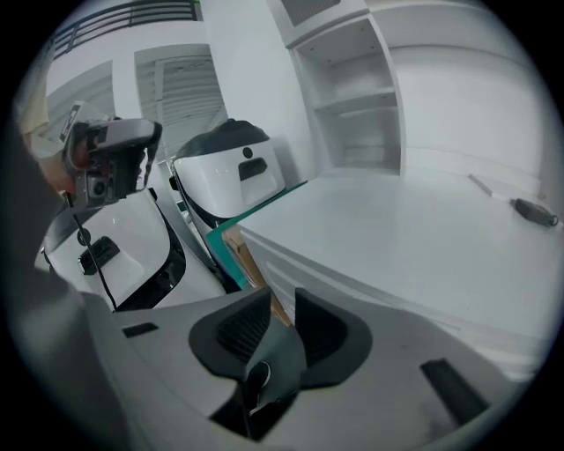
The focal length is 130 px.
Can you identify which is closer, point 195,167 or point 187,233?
point 195,167

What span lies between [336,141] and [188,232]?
4.312ft

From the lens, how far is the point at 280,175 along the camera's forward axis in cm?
75.5

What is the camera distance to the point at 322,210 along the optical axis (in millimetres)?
265

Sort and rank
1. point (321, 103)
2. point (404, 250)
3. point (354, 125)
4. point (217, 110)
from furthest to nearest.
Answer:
point (217, 110) > point (354, 125) > point (321, 103) > point (404, 250)

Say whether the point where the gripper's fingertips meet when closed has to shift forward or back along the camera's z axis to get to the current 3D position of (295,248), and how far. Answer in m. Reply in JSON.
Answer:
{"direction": "forward", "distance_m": 0.082}

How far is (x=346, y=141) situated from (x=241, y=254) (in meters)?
0.668

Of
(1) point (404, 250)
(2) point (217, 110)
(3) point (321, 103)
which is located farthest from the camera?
(2) point (217, 110)

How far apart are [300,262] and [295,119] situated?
82.0 cm

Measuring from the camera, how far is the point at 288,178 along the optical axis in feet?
3.134

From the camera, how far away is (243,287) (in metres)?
0.625

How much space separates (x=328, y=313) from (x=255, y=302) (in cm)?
4.9

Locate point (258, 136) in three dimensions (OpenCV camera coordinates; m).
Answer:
(-0.123, -0.441, 0.606)

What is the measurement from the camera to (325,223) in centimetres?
22.3

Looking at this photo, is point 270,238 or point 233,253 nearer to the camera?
point 270,238

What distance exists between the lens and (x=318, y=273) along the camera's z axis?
0.161 m

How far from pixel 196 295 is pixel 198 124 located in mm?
5097

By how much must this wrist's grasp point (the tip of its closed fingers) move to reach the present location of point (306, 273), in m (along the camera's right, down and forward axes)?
(0.041, 0.022, 0.076)

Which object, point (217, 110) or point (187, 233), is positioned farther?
point (217, 110)

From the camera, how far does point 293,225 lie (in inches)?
9.69

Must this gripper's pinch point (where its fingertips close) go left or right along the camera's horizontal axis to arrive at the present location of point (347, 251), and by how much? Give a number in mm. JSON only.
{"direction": "right", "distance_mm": 90}

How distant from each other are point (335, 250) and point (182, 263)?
0.595 metres

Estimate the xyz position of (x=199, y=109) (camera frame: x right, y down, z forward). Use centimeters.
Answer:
(-215.6, -291.8, 247.3)

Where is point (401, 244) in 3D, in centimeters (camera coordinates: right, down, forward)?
(15.4, 2.9, 13.7)

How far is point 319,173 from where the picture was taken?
0.492 meters

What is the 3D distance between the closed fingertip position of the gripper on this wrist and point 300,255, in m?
0.076

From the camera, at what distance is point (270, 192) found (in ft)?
2.292
